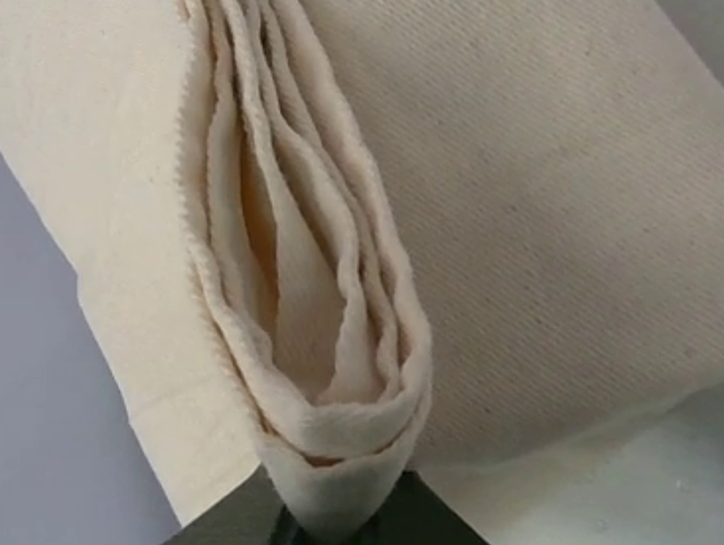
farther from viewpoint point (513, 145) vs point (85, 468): point (85, 468)
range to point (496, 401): 121 mm
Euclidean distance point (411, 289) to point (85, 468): 376 mm
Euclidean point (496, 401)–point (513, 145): 40 mm
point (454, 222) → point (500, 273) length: 11 mm
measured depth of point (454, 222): 125 mm
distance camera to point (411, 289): 107 mm
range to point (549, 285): 119 mm
